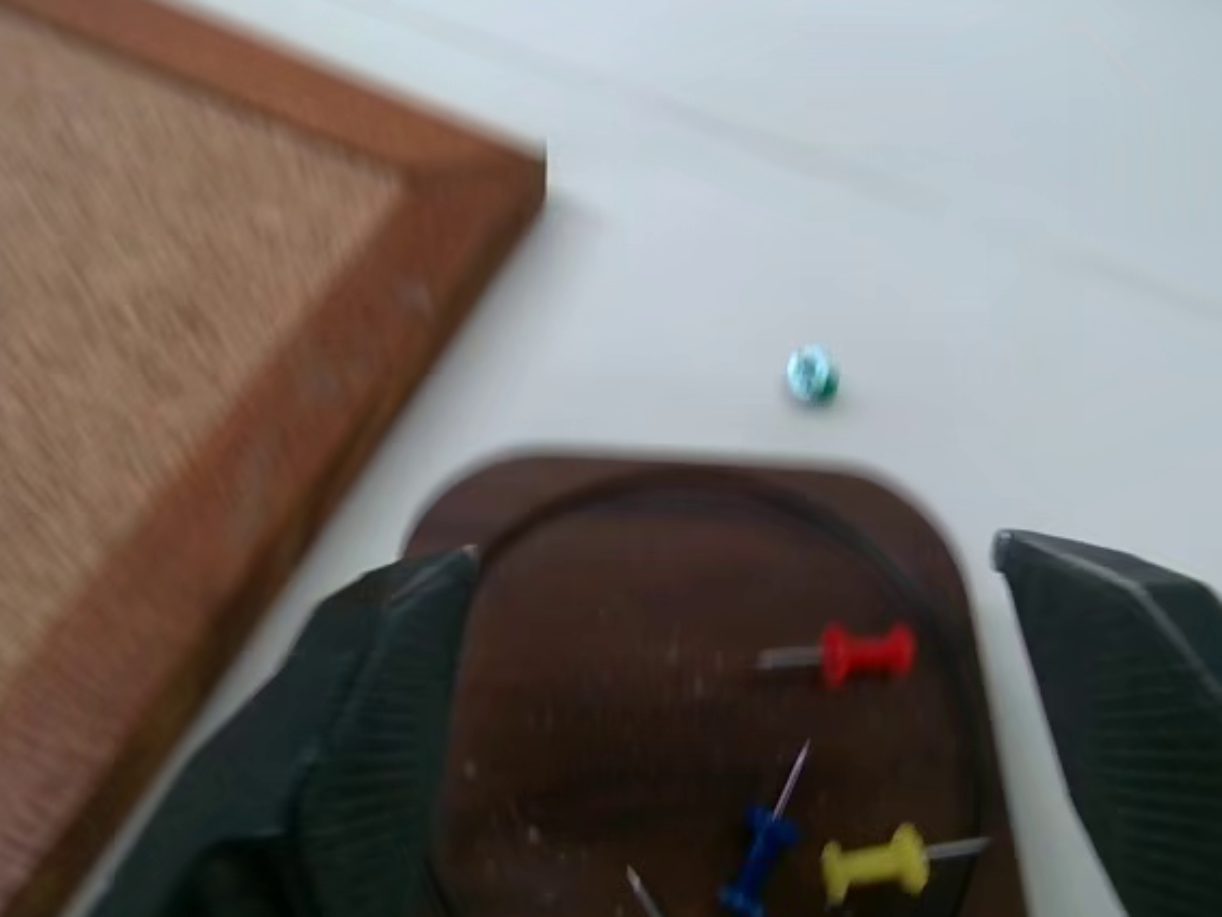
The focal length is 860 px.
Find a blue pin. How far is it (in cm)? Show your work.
Pixel: (742, 898)
Edges: (741, 915), (803, 747)
Apparent size = √((803 - 741)² + (915 - 747)²) = 179 px
Physical size ≈ 2.5 cm
Depth = focal length · physical size / apparent size = 860 · 2.5 / 179 = 12.0 cm
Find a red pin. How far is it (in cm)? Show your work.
Pixel: (844, 652)
Edges: (760, 655), (913, 655)
Apparent size = 913 - 760 = 153 px
Physical size ≈ 2.5 cm
Depth = focal length · physical size / apparent size = 860 · 2.5 / 153 = 14.1 cm
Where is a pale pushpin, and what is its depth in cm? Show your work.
Pixel: (900, 866)
Edges: (822, 871), (981, 850)
Apparent size = √((981 - 822)² + (871 - 850)²) = 160 px
Physical size ≈ 2.4 cm
Depth = focal length · physical size / apparent size = 860 · 2.4 / 160 = 12.9 cm
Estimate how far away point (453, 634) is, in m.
0.094
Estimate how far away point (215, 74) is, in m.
0.174
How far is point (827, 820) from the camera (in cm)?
12.5
